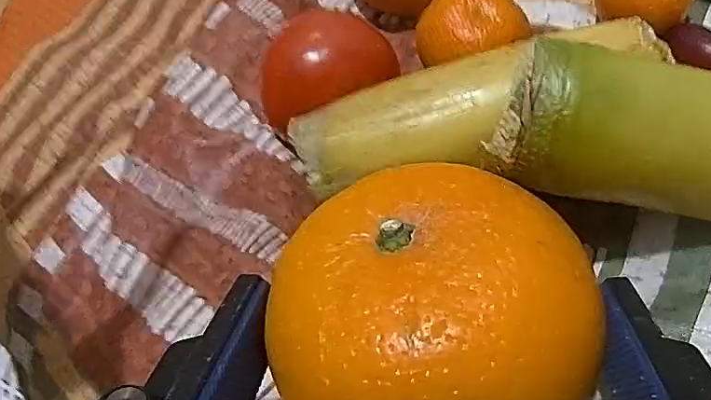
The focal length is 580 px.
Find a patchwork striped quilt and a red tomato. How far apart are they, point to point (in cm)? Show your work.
Patchwork striped quilt: at (111, 165), depth ~ 20.7 cm
Red tomato: at (323, 56), depth ~ 17.2 cm
Offset across the image ~ 10.2 cm
Depth offset = 20.7 - 17.2 = 3.5 cm
Distance = sqrt(offset across the image**2 + depth offset**2) = sqrt(10.2**2 + 3.5**2) = 10.8 cm
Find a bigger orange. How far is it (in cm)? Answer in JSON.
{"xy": [432, 321], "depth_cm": 8.6}
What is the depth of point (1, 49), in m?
0.29
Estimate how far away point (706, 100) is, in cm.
11.3
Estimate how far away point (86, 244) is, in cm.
18.8
